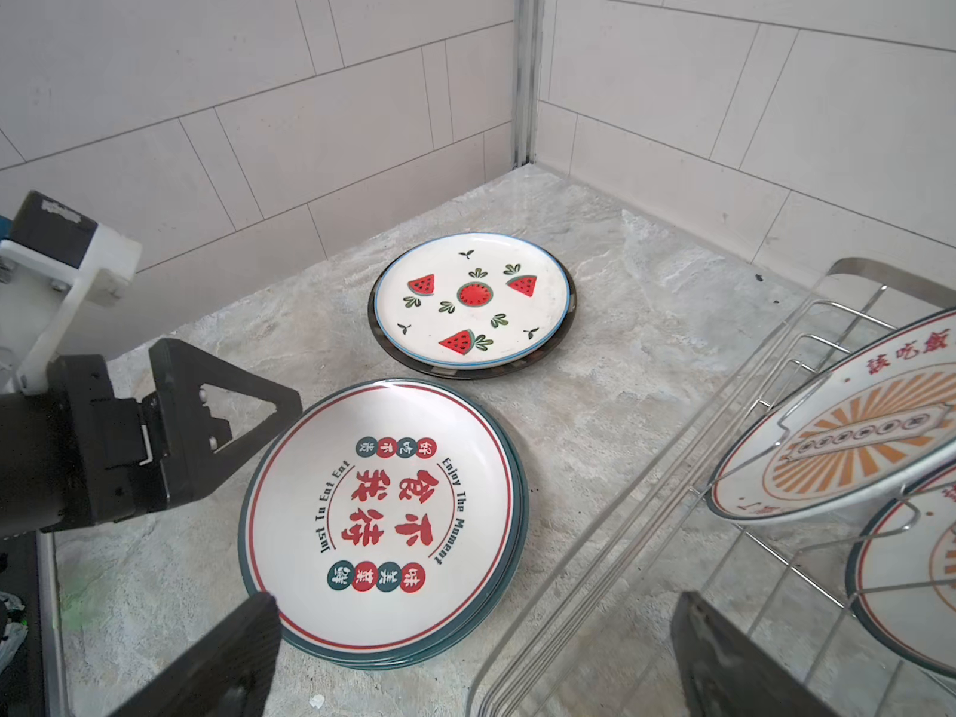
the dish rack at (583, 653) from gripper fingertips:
8.3 inches.
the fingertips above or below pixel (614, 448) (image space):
Below.
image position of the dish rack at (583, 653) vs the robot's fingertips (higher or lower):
Lower.
